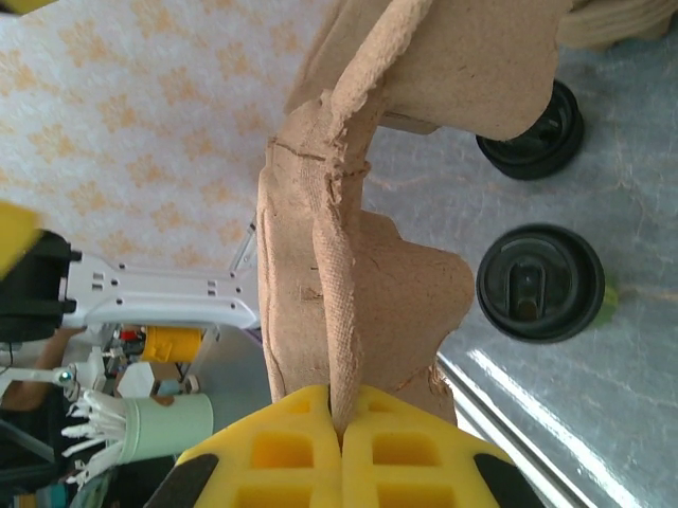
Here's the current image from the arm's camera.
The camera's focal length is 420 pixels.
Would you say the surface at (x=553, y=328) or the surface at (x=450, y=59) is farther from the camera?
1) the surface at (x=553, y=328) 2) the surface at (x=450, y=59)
1
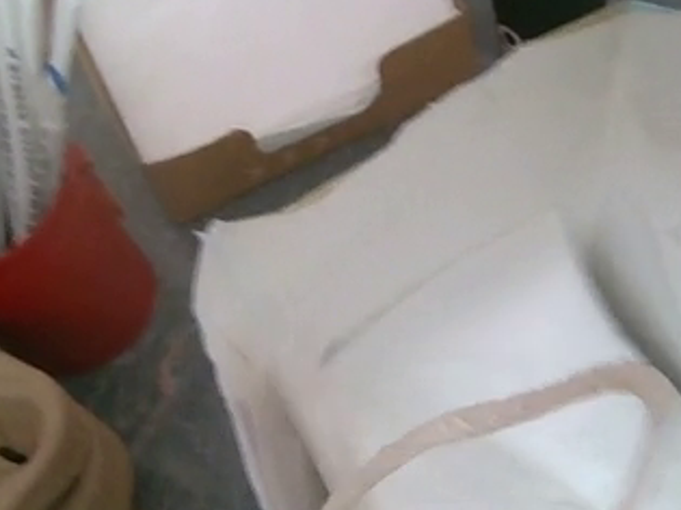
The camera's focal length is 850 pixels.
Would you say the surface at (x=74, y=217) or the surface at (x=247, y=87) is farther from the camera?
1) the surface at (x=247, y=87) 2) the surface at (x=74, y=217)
1
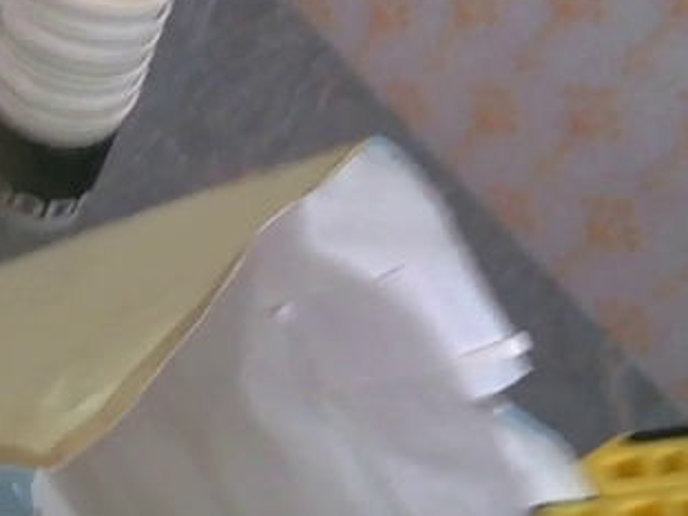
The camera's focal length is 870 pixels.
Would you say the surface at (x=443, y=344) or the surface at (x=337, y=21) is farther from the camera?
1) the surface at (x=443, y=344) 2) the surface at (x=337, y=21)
2
